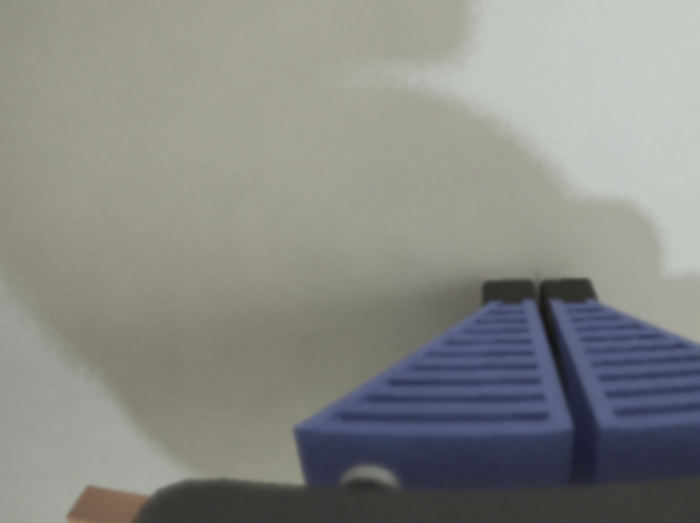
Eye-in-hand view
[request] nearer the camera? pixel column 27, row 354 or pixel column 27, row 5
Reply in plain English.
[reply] Pixel column 27, row 5 is nearer.
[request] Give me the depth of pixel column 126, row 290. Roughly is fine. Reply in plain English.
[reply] 4 inches from the camera.
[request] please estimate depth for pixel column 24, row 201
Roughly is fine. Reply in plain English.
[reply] About 4 inches from the camera.
